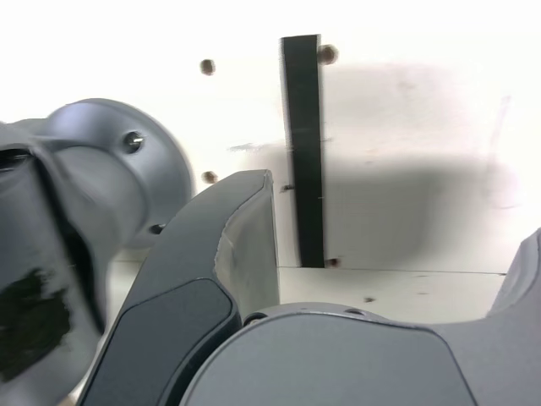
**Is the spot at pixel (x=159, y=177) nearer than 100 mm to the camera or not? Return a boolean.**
false

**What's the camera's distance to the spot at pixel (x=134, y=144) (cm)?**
19.0 cm

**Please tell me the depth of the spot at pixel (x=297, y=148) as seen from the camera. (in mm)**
194 mm

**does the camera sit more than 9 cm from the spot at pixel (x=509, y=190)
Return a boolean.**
true

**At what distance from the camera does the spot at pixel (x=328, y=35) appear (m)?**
0.162 m

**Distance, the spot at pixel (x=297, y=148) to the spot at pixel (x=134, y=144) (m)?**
0.094 m

